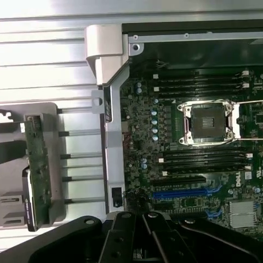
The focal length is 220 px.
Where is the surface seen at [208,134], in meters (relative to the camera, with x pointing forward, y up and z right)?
(0.365, -0.005, 0.128)

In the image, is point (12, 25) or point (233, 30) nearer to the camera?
point (233, 30)

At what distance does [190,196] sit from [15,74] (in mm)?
366

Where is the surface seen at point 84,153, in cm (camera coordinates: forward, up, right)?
(37.5, -3.9, -8.3)

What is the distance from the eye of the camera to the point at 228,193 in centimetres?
37.1

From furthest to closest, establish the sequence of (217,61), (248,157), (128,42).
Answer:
(248,157)
(217,61)
(128,42)

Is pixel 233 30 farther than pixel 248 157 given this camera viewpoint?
No

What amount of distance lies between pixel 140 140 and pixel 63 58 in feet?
0.64

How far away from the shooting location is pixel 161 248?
77 millimetres

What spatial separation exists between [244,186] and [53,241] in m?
0.37

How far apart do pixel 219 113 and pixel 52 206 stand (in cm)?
31.3

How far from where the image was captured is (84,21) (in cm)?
36.9

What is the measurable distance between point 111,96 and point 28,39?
0.24 metres

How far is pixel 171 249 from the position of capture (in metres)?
0.08

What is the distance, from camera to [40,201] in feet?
1.02

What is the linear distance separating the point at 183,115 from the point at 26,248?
319 mm

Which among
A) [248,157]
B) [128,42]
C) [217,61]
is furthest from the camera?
[248,157]

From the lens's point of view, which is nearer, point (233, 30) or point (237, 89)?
point (233, 30)

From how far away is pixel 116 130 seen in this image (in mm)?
223

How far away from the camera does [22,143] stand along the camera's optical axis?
36.3cm

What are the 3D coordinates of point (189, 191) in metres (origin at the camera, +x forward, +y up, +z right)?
(0.365, -0.101, 0.097)

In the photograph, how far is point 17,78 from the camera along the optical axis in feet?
1.20

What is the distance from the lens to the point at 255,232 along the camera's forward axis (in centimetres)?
37.5
